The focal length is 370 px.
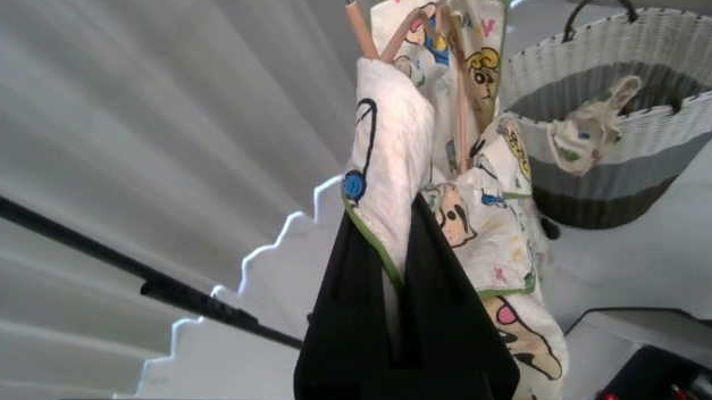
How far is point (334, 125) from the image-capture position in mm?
1424

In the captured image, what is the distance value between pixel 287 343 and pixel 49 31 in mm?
886

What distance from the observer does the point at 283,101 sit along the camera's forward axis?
123.6 cm

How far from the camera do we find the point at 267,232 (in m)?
1.497

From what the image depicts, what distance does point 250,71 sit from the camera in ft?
3.666

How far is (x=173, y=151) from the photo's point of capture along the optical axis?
110.2cm

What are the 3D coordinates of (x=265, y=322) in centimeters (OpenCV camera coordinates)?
(-33.3, 44.8, 134.7)

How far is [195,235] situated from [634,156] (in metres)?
1.291

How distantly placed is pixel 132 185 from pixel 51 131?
9.58 inches

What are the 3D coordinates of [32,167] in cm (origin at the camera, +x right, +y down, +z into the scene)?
(-80.4, -8.1, 89.9)

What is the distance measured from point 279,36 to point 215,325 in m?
1.072

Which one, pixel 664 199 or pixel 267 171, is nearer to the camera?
pixel 664 199

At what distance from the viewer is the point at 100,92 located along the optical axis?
91.5 cm

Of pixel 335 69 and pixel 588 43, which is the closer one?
pixel 588 43

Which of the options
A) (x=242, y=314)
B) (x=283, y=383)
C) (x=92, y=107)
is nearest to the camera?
(x=242, y=314)

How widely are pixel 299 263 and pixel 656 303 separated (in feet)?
3.590

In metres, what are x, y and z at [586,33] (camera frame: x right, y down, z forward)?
(0.558, -0.403, 0.895)

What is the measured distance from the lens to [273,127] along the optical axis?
4.162ft

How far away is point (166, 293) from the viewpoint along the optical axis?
597 mm

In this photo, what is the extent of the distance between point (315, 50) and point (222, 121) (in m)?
0.378

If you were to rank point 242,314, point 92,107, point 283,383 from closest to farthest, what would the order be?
point 242,314 < point 92,107 < point 283,383

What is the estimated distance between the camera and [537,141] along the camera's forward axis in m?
0.804
